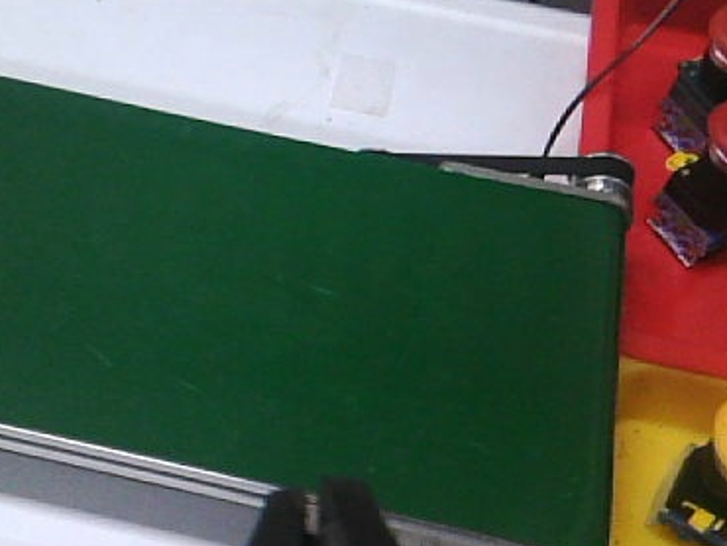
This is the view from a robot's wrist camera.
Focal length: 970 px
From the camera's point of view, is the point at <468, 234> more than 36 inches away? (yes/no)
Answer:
No.
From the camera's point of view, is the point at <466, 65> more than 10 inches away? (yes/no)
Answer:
Yes.
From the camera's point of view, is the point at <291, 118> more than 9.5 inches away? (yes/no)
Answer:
Yes.
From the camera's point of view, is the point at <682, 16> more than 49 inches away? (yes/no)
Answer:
No.
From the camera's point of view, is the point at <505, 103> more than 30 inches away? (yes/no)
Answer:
No.
